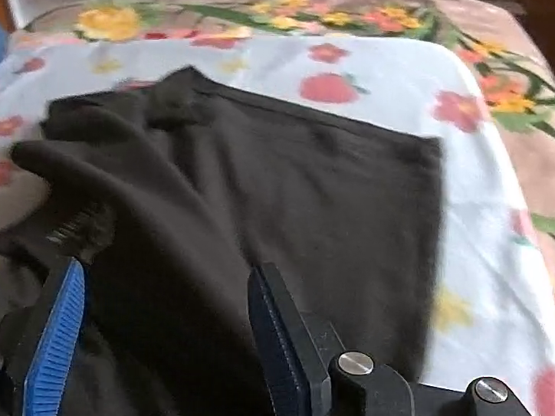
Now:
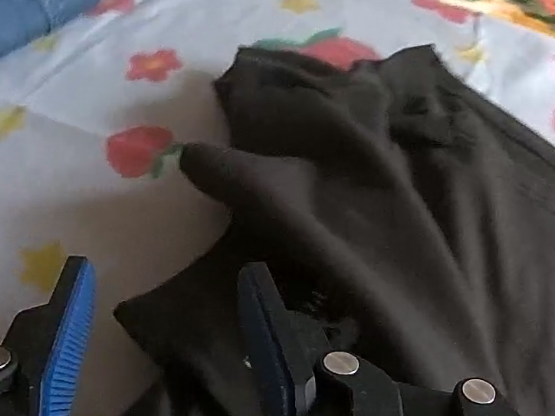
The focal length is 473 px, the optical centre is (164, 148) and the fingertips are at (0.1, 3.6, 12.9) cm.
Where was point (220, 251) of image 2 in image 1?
[48, 206]
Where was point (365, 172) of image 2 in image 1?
[122, 142]
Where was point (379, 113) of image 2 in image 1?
[136, 110]
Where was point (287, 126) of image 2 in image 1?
[76, 129]
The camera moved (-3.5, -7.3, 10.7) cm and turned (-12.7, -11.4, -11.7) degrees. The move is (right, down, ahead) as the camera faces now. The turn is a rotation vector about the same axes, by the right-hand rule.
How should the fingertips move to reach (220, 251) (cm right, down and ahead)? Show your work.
Same point in image 1: (48, 206)
Lens distortion: small
Without the rotation = (48, 206) rotated by (12.7, 11.4, 11.7) degrees = (146, 86)
Disparity in y = 86 - 251 = -165 px
Pixels from centre = 86 - 148 = -62 px
Depth = (focal length · move down - pixels from centre · move ahead) / disparity = (473 · (-7.3) - (-62) · 10.7) / (-165) = (-3452.9 - (-663.4)) / (-165) = -2789.5 / (-165) = 16.9 cm
Right of the camera = (x - centre x) · depth / focal length = (220 - 164) · 16.9 / 473 = 2.0 cm
Down from the camera = (y - centre y) · depth / focal length = (251 - 148) · 16.9 / 473 = 3.7 cm
From the fingertips = (right, down, depth) - fingertips = (2.0, 3.7, 16.9) - (0.1, 3.6, 12.9) = (1.9, 0.1, 4.0) cm
Is that point where the fingertips would close? no
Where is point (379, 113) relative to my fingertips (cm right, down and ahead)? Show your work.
Same point in image 1: (136, 110)
Lens distortion: too large to triangulate
Depth by eye ≈ 18.2 cm
Right of the camera ≈ 8.9 cm
Down from the camera ≈ -1.5 cm
From the fingertips = (right, down, depth) - fingertips = (8.9, -1.5, 18.2) - (0.1, 3.6, 12.9) = (8.8, -5.1, 5.3) cm
Is that point where the fingertips would close? no
